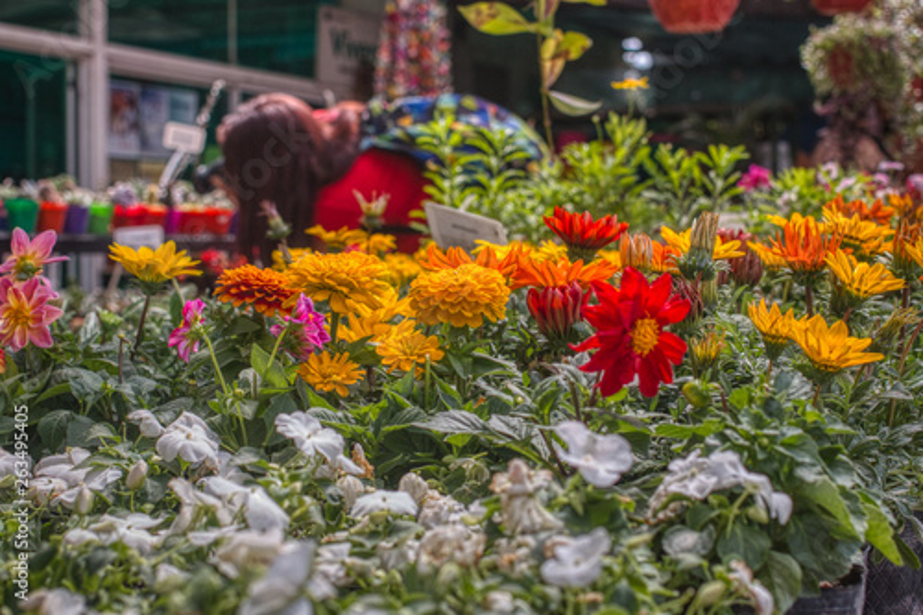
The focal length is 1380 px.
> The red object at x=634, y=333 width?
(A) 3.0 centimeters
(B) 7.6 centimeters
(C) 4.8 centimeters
B
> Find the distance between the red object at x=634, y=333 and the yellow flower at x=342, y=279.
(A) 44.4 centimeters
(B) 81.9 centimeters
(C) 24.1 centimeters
C
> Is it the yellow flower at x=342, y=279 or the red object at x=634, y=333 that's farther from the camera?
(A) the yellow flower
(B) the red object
A
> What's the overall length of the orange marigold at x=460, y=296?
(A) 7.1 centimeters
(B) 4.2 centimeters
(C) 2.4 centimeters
A
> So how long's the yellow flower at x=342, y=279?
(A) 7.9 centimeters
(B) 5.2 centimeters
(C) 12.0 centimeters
A
